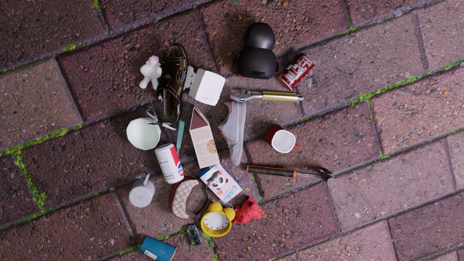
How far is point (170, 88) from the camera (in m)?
1.059
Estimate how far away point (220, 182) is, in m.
1.200
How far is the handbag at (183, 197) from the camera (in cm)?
122.3
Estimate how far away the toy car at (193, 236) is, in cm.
126.2
